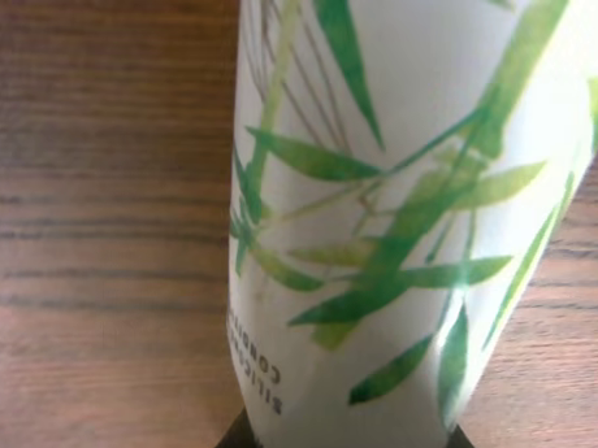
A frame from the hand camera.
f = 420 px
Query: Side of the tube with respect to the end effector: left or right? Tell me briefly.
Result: In the photo, the tube is found to the right of the gripper.
